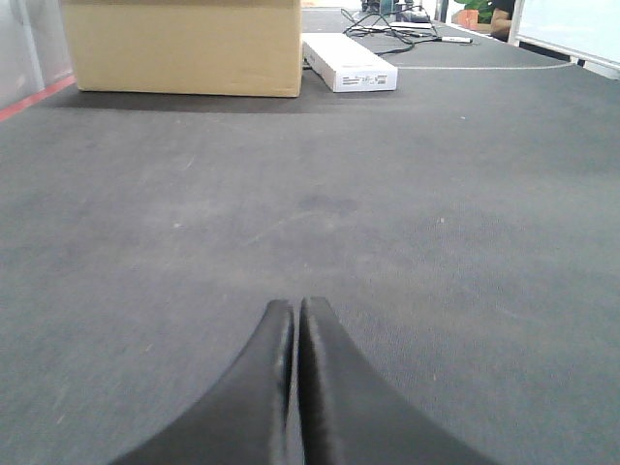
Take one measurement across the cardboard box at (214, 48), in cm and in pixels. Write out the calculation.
True span ≈ 44.8 cm
Edge pixels: (70, 48), (300, 48)
Span in the image = 300 − 70 = 230 px
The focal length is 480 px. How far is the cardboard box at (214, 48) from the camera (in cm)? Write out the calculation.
Depth = focal length × true span / span in the image = 480 × 44.8 / 230 = 93.5 cm
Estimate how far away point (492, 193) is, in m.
0.576
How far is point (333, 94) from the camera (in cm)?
101.6
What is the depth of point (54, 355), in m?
0.331
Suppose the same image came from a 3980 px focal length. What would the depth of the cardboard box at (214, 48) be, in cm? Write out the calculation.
Depth = focal length × true span / span in the image = 3980 × 44.8 / 230 = 775.2 cm
